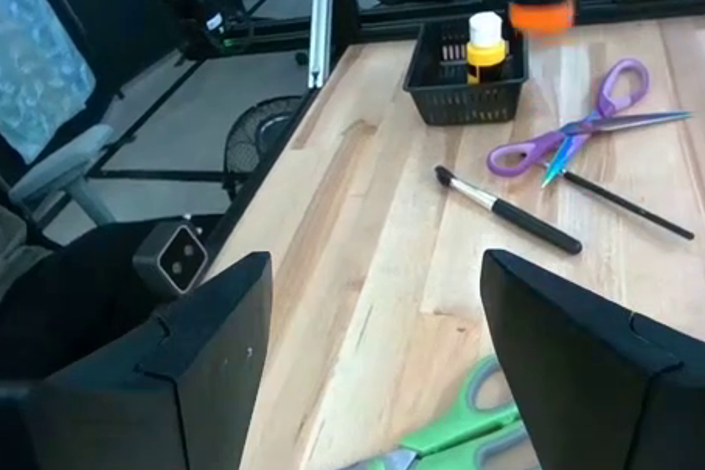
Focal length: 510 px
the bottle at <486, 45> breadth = 3 centimeters
